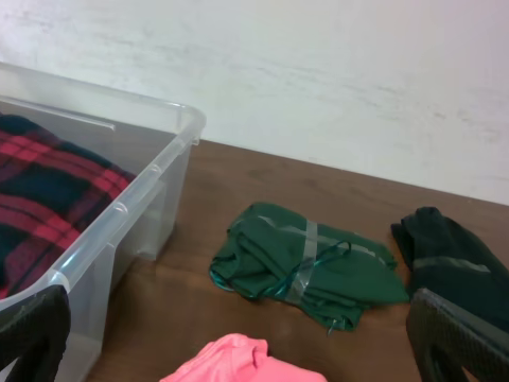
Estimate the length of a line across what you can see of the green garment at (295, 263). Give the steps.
True span ≈ 16.6 cm
Endpoints: (228, 239), (400, 302)
Span in the image = sqrt((400 - 228)^2 + (302 - 239)^2) = 183 px
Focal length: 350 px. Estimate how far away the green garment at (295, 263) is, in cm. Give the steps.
Distance = focal length * true span / span in the image = 350 * 16.6 / 183 = 31.7 cm
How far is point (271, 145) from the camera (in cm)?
61.6
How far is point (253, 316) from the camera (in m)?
0.31
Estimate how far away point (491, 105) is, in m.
0.54
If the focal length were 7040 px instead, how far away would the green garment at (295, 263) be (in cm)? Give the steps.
Distance = focal length * true span / span in the image = 7040 * 16.6 / 183 = 638.6 cm
